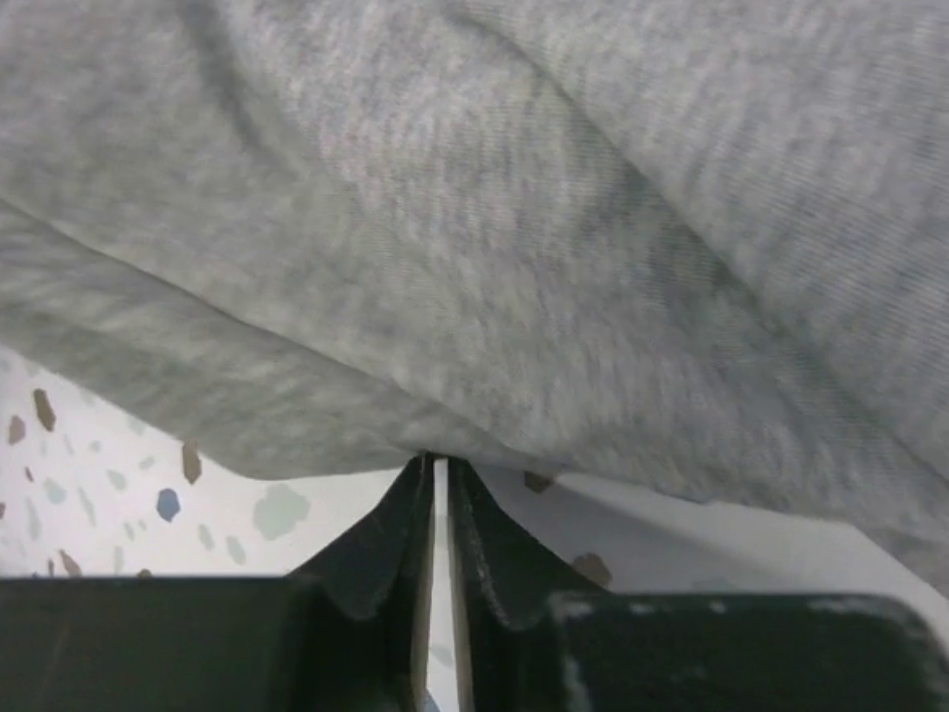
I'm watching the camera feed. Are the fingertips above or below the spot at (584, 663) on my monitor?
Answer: Above.
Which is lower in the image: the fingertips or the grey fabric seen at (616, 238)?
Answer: The fingertips.
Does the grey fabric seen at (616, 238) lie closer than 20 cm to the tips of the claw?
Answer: Yes.
